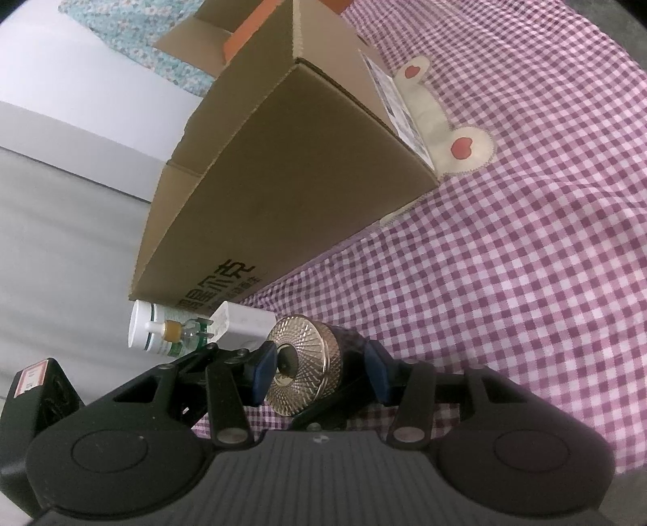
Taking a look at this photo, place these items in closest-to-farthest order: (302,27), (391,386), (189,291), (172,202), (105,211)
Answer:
(391,386) < (302,27) < (189,291) < (172,202) < (105,211)

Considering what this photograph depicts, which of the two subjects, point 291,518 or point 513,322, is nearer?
point 291,518

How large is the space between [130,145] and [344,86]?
1107 mm

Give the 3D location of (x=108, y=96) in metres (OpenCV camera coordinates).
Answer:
(-0.859, -0.723, 0.822)

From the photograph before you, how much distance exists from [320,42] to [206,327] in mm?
242

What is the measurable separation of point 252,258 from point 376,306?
0.102m

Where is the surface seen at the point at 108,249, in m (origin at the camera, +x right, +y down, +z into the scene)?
(-0.869, -0.111, 1.009)

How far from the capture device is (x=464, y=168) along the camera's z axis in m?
0.151

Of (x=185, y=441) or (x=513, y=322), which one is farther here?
(x=513, y=322)

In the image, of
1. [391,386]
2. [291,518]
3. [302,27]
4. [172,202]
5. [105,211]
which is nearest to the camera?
[291,518]

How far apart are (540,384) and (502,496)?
0.284 feet

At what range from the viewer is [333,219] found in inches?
7.35

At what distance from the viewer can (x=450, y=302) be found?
0.142 metres

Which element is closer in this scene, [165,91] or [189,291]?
[189,291]

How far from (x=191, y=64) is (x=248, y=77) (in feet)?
1.338

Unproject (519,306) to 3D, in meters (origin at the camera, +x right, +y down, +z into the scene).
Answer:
(0.089, 0.014, 0.114)

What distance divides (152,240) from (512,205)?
36.0cm

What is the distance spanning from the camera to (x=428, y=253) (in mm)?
159

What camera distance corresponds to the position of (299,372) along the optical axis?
0.420ft

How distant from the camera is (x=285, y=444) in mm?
55

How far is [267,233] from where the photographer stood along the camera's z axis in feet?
0.639

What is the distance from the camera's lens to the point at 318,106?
0.111 m

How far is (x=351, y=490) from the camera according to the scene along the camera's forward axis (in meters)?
0.042
